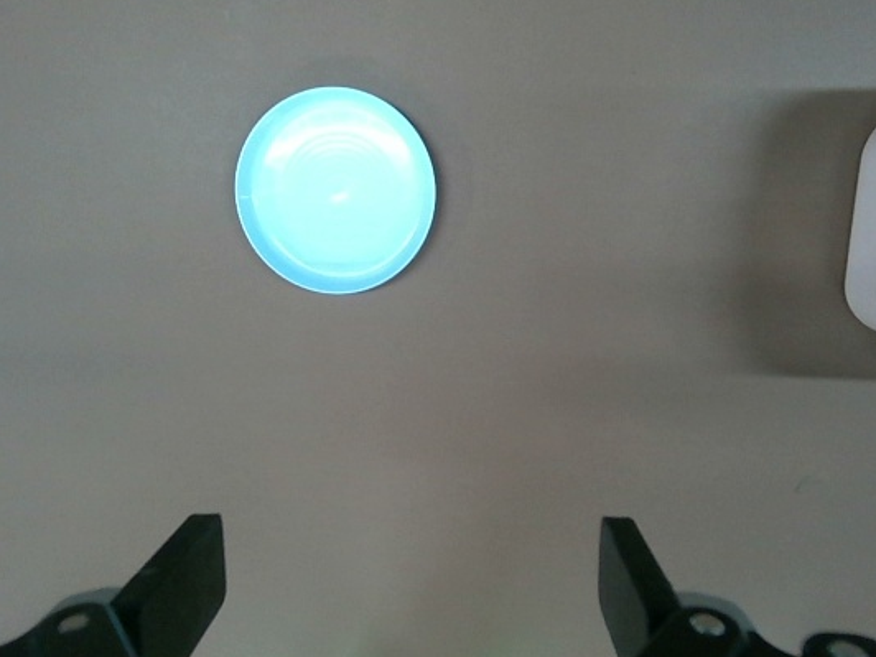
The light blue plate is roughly 0.183 metres across.
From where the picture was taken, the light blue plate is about 0.588 metres away.
